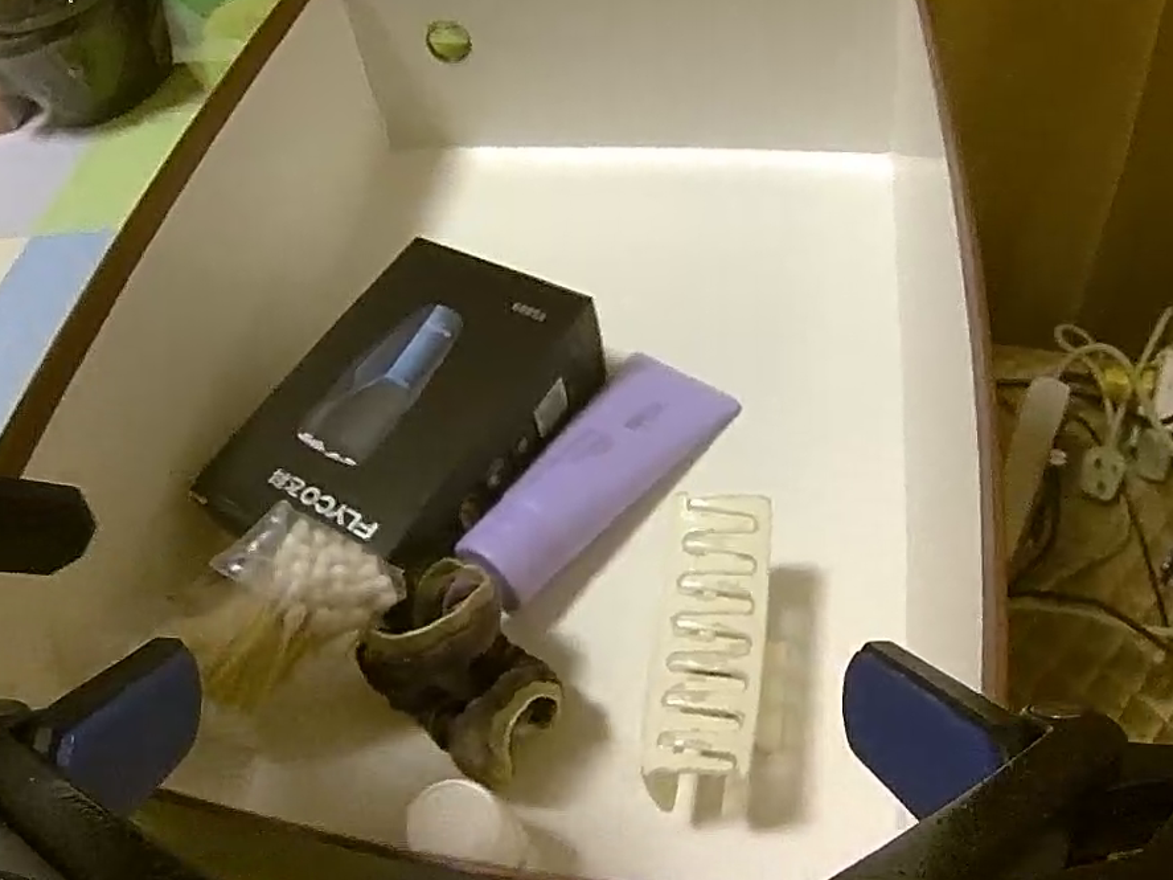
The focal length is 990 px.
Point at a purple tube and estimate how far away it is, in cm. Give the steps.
Location: (653, 418)
Edges: (555, 438), (625, 508)
Size in the image = sqrt((625 - 555)**2 + (508 - 438)**2) = 99 px
True size ~ 3.3 cm
Depth = focal length * true size / size in the image = 990 * 3.3 / 99 = 33.0 cm
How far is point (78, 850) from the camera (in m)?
0.064
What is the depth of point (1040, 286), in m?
0.783
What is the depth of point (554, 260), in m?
0.409
